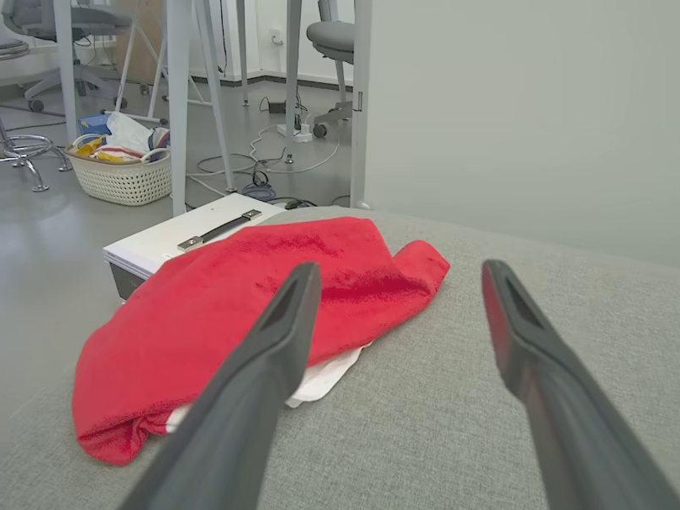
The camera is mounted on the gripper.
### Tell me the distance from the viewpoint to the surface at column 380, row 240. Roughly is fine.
Approximately 33 cm

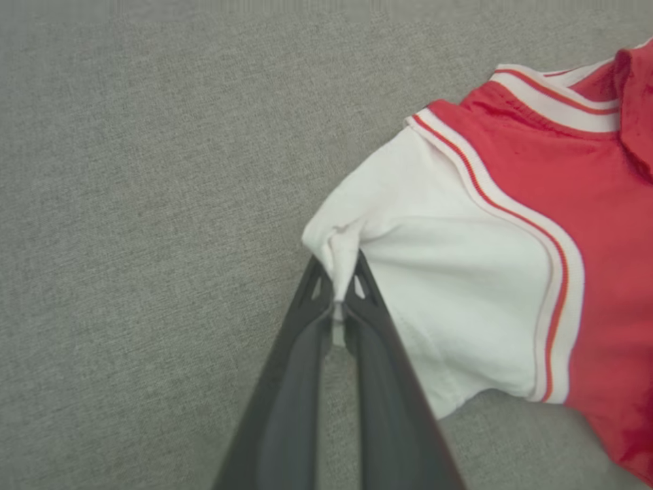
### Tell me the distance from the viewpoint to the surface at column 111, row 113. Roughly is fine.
Approximately 18 cm

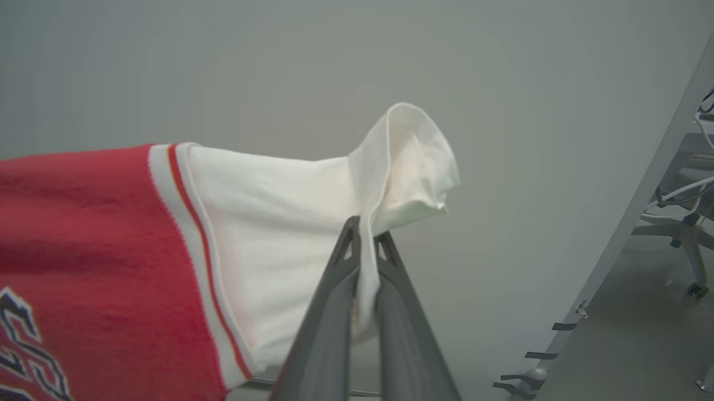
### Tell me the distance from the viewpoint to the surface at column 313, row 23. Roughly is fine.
Approximately 29 cm

